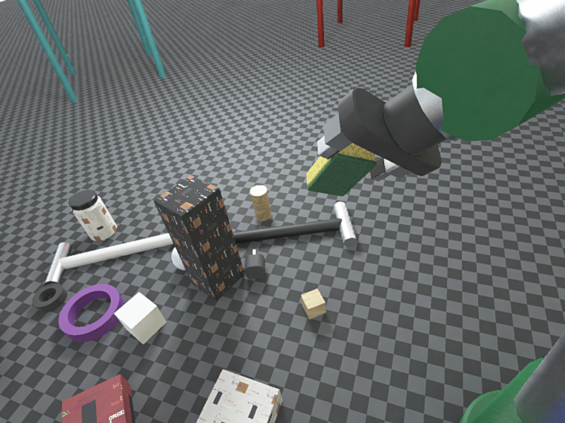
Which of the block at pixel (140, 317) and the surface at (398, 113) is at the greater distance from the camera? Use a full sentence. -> Measured from the camera, the farther of the block at pixel (140, 317) and the surface at (398, 113) is the block at pixel (140, 317).
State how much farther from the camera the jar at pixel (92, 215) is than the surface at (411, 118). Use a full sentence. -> Depth-wise, the jar at pixel (92, 215) exceeds the surface at (411, 118) by 414 millimeters.
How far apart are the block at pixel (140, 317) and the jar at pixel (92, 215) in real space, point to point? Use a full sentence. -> The segment joining the block at pixel (140, 317) and the jar at pixel (92, 215) has a length of 300 millimeters.
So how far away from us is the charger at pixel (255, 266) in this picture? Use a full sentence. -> The charger at pixel (255, 266) appears at a camera distance of 658 millimeters.
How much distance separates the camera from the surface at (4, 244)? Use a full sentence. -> Along the camera's viewing axis, the surface at (4, 244) is 843 millimeters out.
